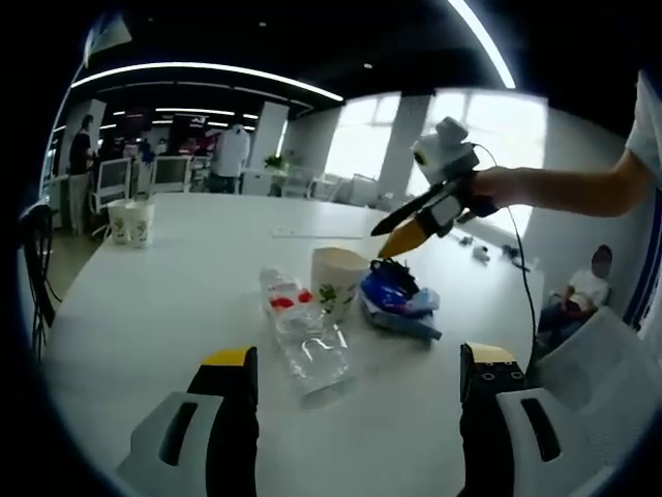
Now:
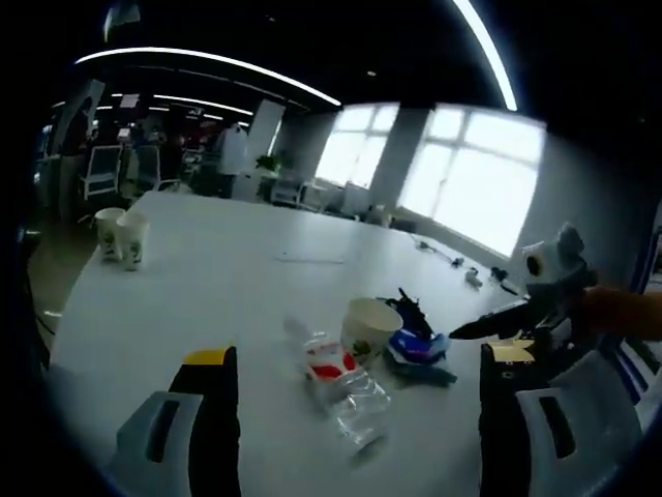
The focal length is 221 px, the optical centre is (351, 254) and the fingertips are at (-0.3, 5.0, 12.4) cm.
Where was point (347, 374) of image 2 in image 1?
[299, 306]
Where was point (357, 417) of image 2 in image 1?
[312, 357]
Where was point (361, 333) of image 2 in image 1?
[325, 277]
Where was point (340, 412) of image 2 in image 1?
[296, 352]
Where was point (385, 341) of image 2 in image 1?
[355, 288]
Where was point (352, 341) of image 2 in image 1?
[318, 286]
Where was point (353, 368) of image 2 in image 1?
[306, 301]
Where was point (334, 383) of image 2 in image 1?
[291, 320]
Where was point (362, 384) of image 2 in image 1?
[318, 322]
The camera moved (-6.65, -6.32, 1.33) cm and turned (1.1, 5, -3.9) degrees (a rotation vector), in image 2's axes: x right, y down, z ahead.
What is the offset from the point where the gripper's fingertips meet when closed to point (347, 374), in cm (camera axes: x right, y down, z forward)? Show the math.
Same point in image 1: (299, 306)
Lens distortion: large, but it mostly cancels out here
Corrected for the turn = (299, 306) rotated by (-1.1, -5, 3.9) degrees = (274, 307)
Parallax in x = 274 − 347 = -73 px
Pixels from centre = 274 − 351 = -77 px
Depth = (focal length × move right − pixels from centre × move ahead) ÷ parallax = (221 × (-6.65) − (-77) × 1.33) ÷ (-73) = (-1469.65 − (-102.41)) ÷ (-73) = -1367.24 ÷ (-73) = 18.7 cm
Right of the camera ≈ -0.4 cm
Down from the camera ≈ 11.2 cm
From the fingertips = (right, down, depth) − fingertips = (-0.4, 11.2, 18.7) − (-0.3, 5.0, 12.4) = (-0.1, 6.2, 6.3) cm
Is that point where the fingertips would close? no
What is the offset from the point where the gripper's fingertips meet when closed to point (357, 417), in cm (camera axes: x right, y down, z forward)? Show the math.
Same point in image 1: (312, 357)
Lens distortion: too large to triangulate
Depth ≈ 15.6 cm
Right of the camera ≈ 0.5 cm
Down from the camera ≈ 14.4 cm
From the fingertips = (right, down, depth) − fingertips = (0.5, 14.4, 15.6) − (-0.3, 5.0, 12.4) = (0.8, 9.4, 3.2) cm
Is that point where the fingertips would close? no
